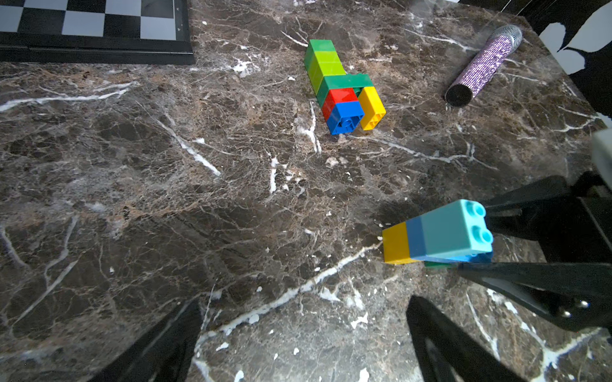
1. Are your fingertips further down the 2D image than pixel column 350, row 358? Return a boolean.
false
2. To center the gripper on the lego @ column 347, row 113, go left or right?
right
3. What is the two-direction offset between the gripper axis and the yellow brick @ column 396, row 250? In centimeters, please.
9.1 to the right and 5.5 down
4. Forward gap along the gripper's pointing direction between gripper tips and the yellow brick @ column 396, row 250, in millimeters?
93
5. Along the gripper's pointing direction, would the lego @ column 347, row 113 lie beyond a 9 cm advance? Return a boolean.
true
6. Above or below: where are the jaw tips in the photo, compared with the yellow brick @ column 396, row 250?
below
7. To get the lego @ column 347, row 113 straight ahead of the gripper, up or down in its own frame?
up
